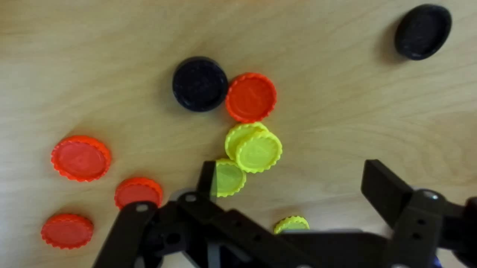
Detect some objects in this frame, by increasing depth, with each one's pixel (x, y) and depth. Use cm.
black bottle cap: [199, 84], 15.7 cm
black bottle cap: [424, 30], 16.5 cm
red bottle cap: [79, 158], 17.0 cm
red bottle cap: [251, 97], 17.0 cm
yellow bottle cap: [236, 134], 18.2 cm
yellow bottle cap: [258, 152], 18.5 cm
red bottle cap: [138, 189], 19.1 cm
red bottle cap: [70, 231], 20.0 cm
yellow bottle cap: [230, 179], 20.1 cm
yellow bottle cap: [294, 222], 24.6 cm

